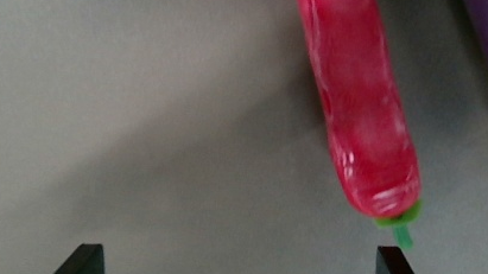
In the gripper's frame, the red chili pepper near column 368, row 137 sits relative to its pointing line, up or down, at 4 cm up.
The left/right displacement of the red chili pepper relative to the tool tip is 4 cm to the right.
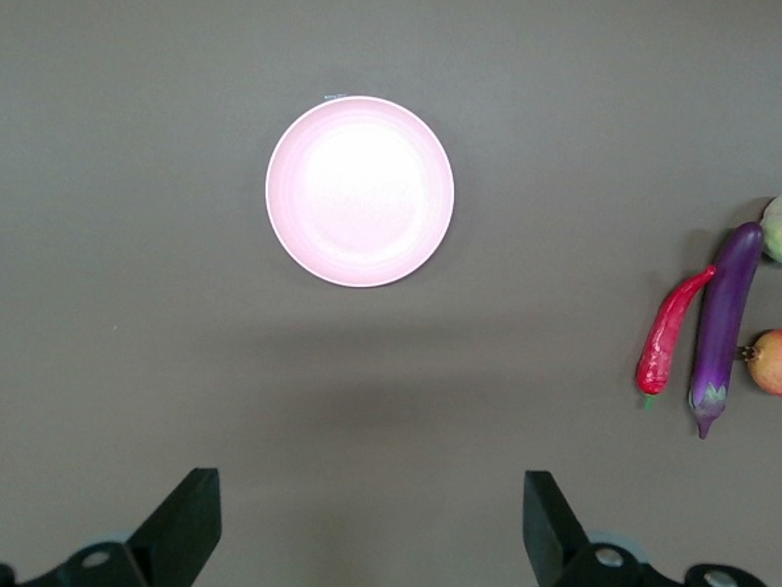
In the gripper's frame, the pink plate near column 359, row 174 sits relative to its pointing line, up or down, at 15 cm up.
The left/right displacement of the pink plate relative to the tool tip is 4 cm to the left.
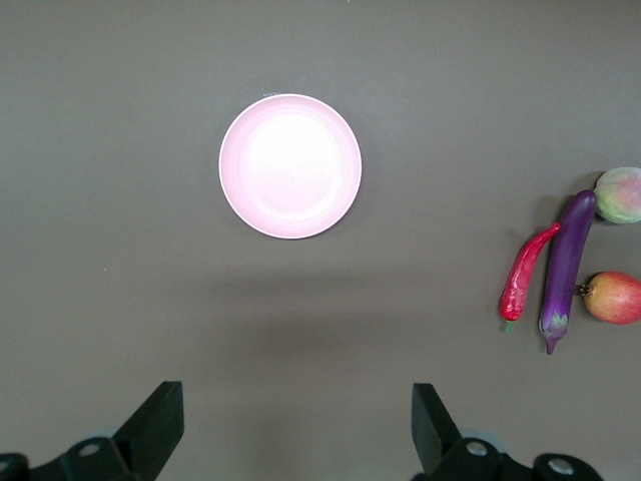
In the gripper's frame, the pink plate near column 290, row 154 sits relative to its pointing line, up or down, at 16 cm up.
The left/right displacement of the pink plate relative to the tool tip is 4 cm to the left.
